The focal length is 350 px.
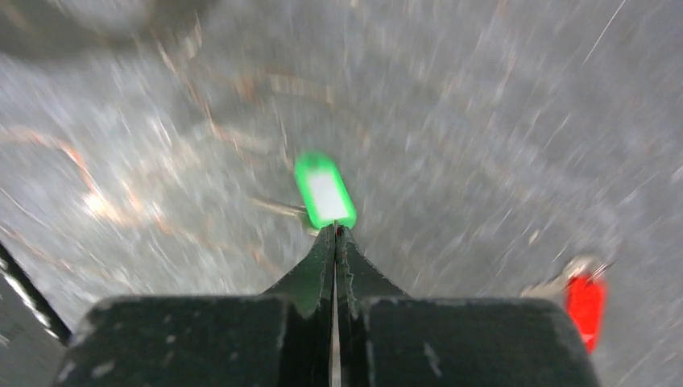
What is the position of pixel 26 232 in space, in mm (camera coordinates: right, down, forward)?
(-147, 18, 162)

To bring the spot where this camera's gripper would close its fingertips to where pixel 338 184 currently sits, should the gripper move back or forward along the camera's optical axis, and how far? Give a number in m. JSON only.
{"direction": "forward", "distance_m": 0.027}

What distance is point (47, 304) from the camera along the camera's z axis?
0.163 metres

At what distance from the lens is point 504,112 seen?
0.654 feet

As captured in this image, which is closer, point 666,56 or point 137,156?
point 137,156

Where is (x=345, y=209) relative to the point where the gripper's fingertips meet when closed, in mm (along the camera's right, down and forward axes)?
(4, -10, 17)

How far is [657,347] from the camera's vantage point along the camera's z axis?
0.698ft

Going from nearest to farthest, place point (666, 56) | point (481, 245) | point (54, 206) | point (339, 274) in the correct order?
point (339, 274), point (54, 206), point (481, 245), point (666, 56)

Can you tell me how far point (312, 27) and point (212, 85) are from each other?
0.198 feet

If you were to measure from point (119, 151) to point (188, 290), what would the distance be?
3.00 inches

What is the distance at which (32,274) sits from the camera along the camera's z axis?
0.532 ft

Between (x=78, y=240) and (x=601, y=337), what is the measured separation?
0.292 m

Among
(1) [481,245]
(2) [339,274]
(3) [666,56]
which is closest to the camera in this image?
(2) [339,274]

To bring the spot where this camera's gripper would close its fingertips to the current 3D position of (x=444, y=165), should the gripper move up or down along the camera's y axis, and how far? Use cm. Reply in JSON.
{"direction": "up", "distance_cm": 3.3}

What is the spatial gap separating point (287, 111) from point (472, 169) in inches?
4.22

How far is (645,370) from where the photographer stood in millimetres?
211

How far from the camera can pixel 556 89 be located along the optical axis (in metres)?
0.205

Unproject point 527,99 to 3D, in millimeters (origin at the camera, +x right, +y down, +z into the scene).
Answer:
(109, -55, 201)

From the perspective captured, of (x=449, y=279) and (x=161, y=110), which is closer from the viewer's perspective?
(x=161, y=110)

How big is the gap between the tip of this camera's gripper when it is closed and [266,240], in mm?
46

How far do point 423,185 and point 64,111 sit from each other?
0.183 metres

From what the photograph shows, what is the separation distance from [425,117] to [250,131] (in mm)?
94

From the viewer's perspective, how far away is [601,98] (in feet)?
0.686

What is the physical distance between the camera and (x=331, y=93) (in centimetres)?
18.4

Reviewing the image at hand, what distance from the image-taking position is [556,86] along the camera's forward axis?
205 millimetres

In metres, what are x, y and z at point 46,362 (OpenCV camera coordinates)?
(-0.138, 0.079, 0.162)

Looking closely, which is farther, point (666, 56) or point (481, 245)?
point (666, 56)
